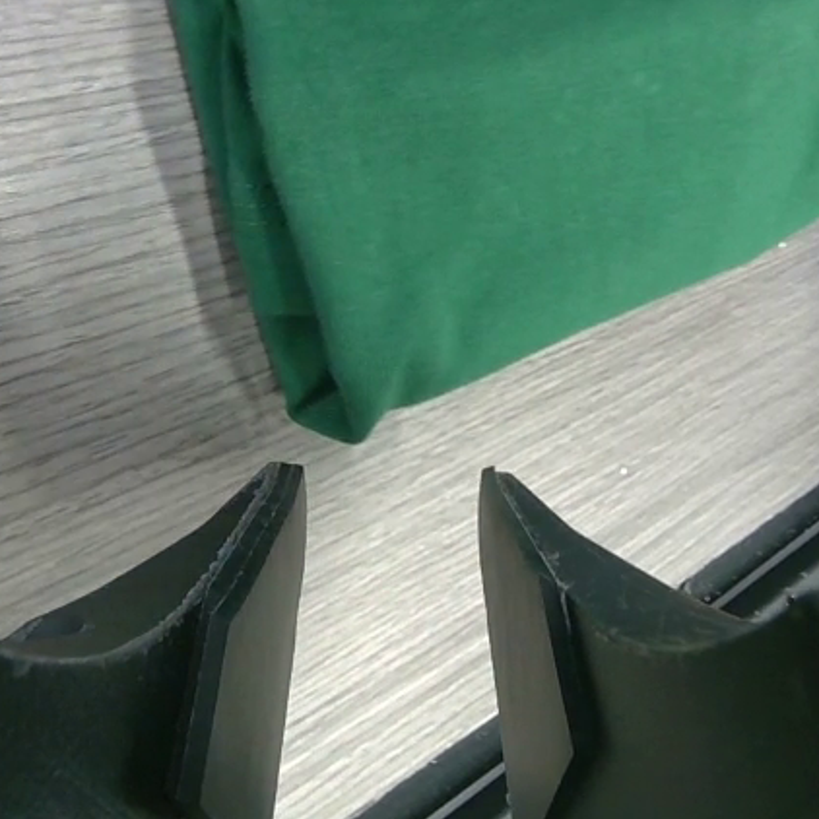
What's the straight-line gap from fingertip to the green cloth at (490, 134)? 7 cm
